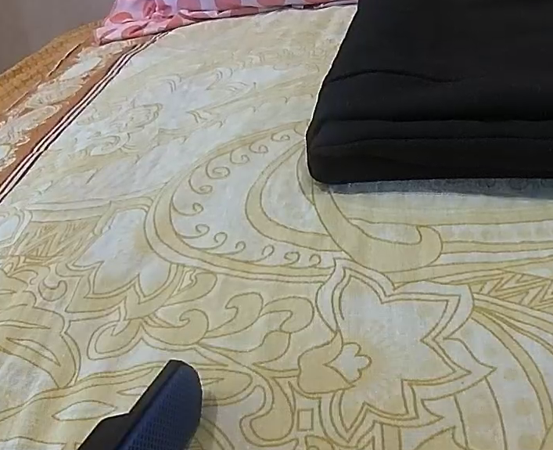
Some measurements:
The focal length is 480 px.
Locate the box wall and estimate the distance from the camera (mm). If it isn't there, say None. None
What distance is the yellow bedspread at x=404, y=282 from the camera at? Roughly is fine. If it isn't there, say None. About 139mm.
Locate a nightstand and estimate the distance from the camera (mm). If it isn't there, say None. None
